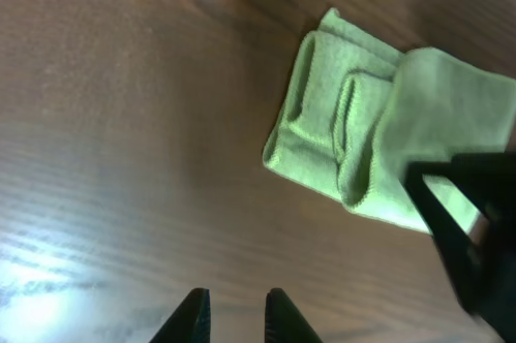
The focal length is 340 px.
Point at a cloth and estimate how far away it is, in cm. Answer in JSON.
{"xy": [385, 107], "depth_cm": 23.1}
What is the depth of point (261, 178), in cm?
23.5
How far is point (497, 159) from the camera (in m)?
0.12
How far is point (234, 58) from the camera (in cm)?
22.2
